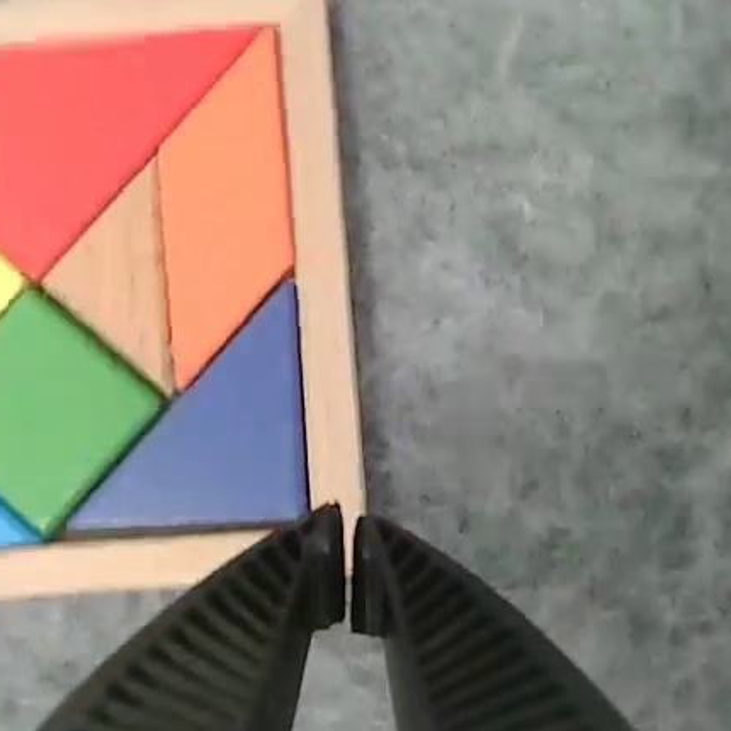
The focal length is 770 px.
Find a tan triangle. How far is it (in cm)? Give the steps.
Pixel: (126, 274)
Edge pixels: (44, 283), (163, 274)
Size in the image = sqrt((163 - 44)**2 + (283 - 274)**2) = 119 px
True size ~ 2.6 cm
Depth = focal length * true size / size in the image = 770 * 2.6 / 119 = 16.8 cm
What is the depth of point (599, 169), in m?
0.157
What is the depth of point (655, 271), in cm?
15.6
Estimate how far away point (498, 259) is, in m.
0.159
